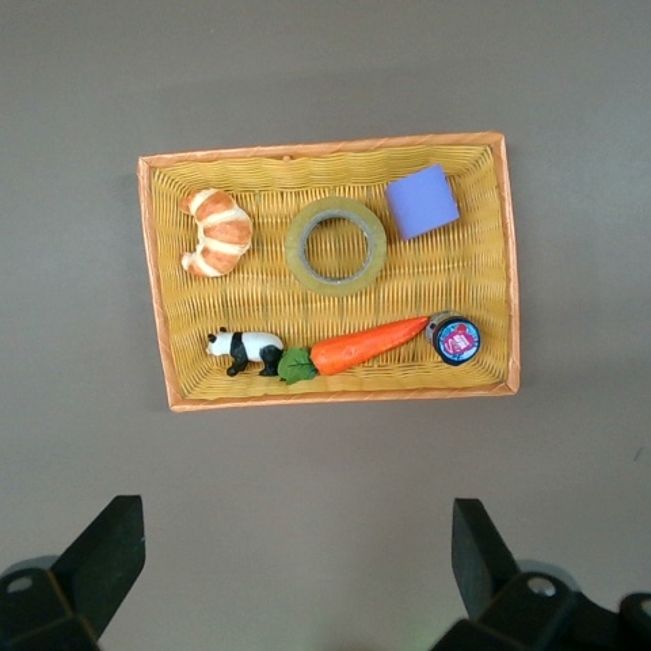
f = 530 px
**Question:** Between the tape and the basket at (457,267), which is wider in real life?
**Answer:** The basket.

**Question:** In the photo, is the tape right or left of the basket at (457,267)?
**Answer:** Left.

